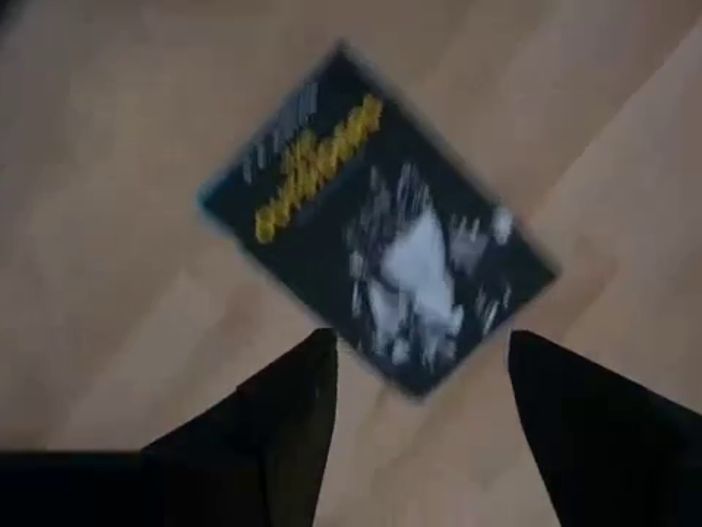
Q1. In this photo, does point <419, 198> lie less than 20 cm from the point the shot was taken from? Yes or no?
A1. no

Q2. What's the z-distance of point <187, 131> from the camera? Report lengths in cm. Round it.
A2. 33

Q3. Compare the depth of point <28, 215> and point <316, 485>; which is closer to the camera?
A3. point <316, 485>

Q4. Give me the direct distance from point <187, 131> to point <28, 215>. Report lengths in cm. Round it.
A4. 13

